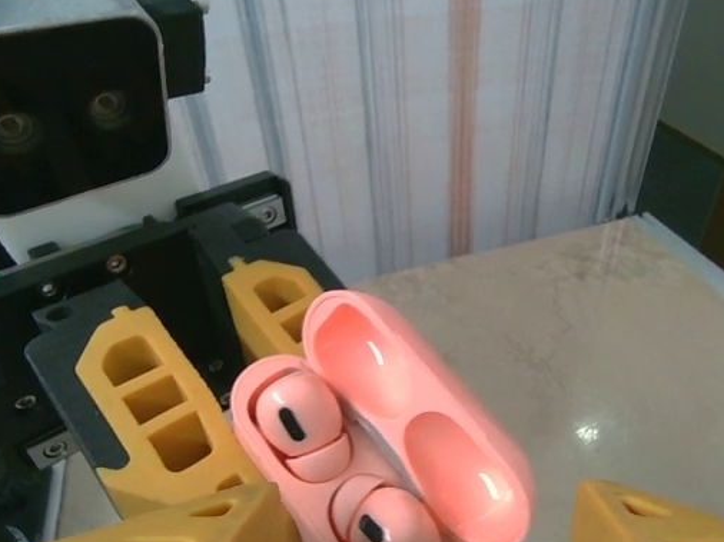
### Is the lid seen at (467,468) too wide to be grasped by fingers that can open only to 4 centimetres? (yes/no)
No

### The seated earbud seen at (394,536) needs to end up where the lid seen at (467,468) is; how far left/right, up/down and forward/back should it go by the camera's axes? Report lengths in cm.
1.3 centimetres right, 1.0 centimetres up and 0.6 centimetres forward

